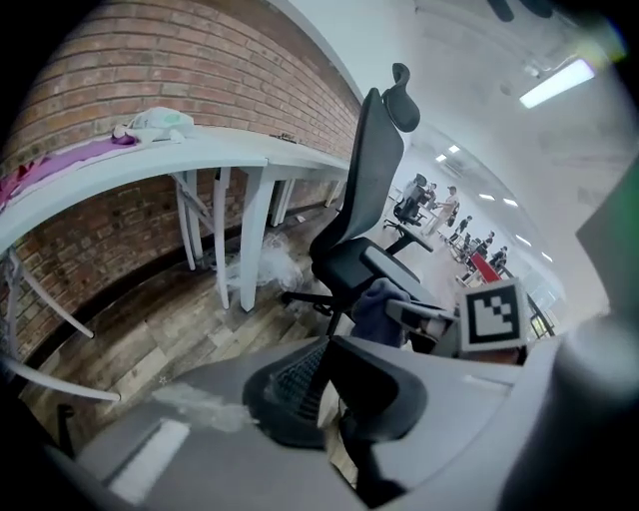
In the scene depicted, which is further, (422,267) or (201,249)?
(422,267)

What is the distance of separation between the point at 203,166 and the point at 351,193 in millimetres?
363

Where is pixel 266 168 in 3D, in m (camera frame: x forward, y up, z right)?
(0.295, 0.215, -0.133)

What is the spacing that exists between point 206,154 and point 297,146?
0.607 m

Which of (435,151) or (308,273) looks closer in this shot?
(308,273)

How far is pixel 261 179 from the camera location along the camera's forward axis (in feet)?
1.008

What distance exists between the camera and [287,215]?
155.6cm

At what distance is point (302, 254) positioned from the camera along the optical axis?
1271 mm

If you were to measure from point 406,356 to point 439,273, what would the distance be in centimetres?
320.9

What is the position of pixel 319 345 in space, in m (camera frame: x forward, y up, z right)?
(0.093, -0.055, -0.003)

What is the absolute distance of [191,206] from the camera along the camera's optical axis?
16.17 inches

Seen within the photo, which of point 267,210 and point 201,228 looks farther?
point 201,228

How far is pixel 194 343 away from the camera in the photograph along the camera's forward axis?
51.1 centimetres

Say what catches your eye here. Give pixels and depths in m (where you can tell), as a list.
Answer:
- chair (369, 190): 0.491 m
- cloth (385, 309): 0.234 m
- brick wall (149, 59)

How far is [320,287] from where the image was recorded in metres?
1.095

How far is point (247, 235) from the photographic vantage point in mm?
426

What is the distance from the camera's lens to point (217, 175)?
286mm

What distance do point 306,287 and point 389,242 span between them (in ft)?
6.364
